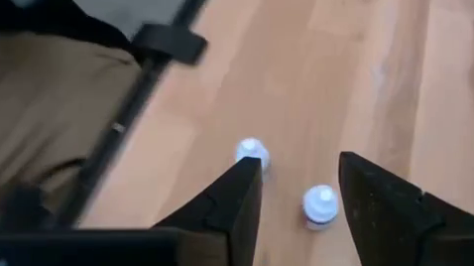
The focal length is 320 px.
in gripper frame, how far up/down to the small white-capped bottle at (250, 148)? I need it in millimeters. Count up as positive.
-21

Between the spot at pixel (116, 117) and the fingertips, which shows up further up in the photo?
The spot at pixel (116, 117).

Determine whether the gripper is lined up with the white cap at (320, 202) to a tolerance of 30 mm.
Nope.

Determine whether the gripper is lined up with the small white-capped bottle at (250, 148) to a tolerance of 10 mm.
Nope.

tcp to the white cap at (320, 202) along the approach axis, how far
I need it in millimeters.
33

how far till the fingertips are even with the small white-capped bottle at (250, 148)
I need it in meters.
0.052

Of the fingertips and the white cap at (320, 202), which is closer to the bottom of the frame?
The white cap at (320, 202).

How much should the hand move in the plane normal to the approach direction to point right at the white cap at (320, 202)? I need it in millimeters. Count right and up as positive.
13, -41

